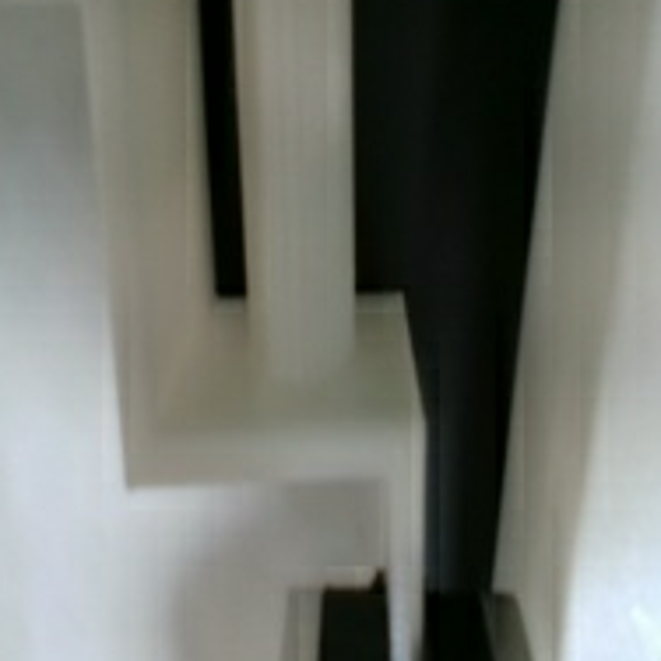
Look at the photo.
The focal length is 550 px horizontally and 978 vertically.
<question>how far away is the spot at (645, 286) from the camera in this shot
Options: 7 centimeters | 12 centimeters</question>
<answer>7 centimeters</answer>
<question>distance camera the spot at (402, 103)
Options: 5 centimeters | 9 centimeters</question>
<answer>9 centimeters</answer>
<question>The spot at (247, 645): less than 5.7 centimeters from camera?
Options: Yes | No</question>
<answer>No</answer>
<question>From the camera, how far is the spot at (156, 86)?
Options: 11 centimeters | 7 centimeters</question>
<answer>7 centimeters</answer>
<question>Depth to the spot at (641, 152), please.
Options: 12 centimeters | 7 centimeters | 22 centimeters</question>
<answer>7 centimeters</answer>
